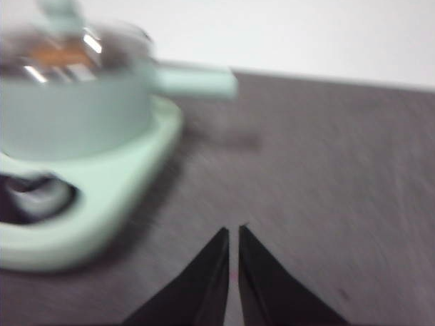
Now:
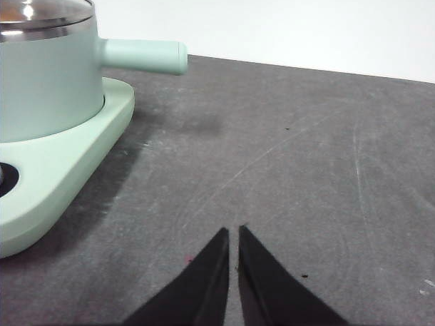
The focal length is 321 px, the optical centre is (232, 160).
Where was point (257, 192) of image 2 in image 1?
[294, 208]
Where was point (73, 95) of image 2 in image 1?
[126, 118]
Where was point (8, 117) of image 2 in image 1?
[72, 139]
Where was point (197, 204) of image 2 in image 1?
[236, 219]
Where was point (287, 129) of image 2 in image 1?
[327, 144]
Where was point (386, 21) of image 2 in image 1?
[430, 32]
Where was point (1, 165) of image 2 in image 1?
[66, 182]
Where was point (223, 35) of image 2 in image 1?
[262, 51]
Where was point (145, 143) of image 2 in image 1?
[188, 159]
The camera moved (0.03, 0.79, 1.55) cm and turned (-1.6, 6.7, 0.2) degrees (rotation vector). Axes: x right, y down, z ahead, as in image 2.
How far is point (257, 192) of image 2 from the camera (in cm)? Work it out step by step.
In image 1: (294, 208)
Lens distortion: small
With the camera's turn undone = (294, 208) rotated by (1.6, -6.7, -0.2) degrees = (256, 198)
Parallax in y = 198 - 192 = 6 px, too small to triangulate
Depth ~ 32.9 cm
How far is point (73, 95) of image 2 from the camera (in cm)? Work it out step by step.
In image 1: (126, 118)
Lens distortion: small
With the camera's turn undone = (126, 118) rotated by (1.6, -6.7, -0.2) degrees = (82, 107)
Parallax in y = 107 - 95 = 12 px
Pixels from centre = 107 - 160 = -53 px
Depth = (focal length * move down - pixels from centre * move ahead) / parallax = (321 * 0.79 - (-53) * 1.55) / 12 = (253.59 - (-82.15)) / 12 = 335.74 / 12 = 28.0 cm
